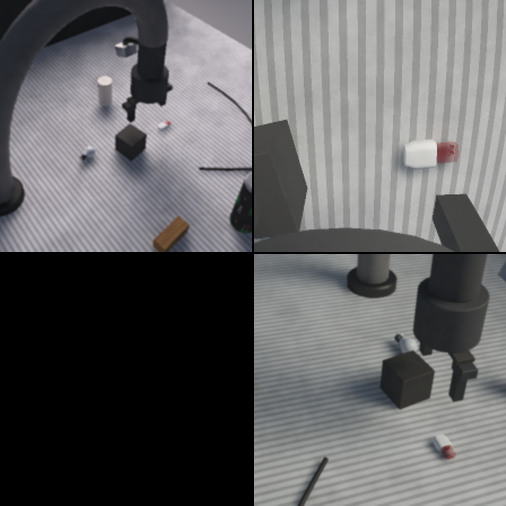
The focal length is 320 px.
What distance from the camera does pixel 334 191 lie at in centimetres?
21.0

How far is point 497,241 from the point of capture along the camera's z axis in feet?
0.797

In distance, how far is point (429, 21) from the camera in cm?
17.9

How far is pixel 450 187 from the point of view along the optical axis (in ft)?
0.717

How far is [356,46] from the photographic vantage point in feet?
0.590

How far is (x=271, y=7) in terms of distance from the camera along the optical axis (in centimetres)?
16.6

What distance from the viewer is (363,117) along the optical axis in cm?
19.5
